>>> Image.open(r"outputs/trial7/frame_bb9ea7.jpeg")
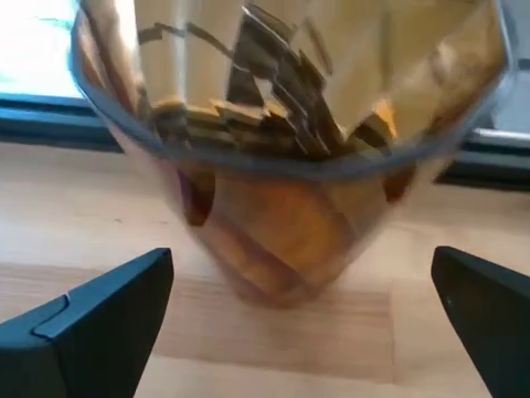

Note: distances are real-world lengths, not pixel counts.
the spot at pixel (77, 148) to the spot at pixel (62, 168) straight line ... 0.6 inches
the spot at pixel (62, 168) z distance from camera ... 7.8 inches
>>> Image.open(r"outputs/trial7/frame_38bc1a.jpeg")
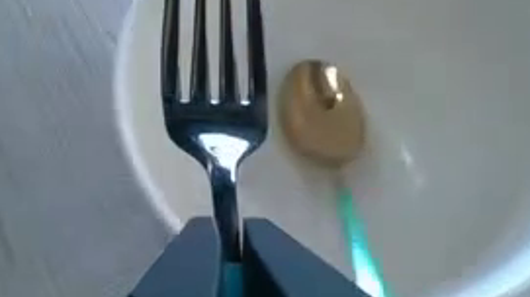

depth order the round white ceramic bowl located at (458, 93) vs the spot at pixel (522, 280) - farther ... the round white ceramic bowl located at (458, 93)
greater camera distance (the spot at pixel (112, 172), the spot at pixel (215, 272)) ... the spot at pixel (112, 172)
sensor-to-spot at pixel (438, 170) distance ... 10.5 inches
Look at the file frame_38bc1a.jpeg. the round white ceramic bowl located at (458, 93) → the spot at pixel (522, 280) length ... 3.6 inches
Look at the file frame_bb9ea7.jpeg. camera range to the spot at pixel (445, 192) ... 7.4 inches
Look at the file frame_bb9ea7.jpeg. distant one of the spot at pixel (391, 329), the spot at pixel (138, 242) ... the spot at pixel (138, 242)
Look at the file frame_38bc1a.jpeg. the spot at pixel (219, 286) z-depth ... 3.1 inches
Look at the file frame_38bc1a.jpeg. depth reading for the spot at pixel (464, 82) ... 9.8 inches
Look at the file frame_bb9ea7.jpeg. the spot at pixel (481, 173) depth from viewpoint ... 7.2 inches
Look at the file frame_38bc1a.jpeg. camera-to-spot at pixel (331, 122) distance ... 9.9 inches
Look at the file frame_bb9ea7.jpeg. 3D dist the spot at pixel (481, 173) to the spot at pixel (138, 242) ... 7.0 inches
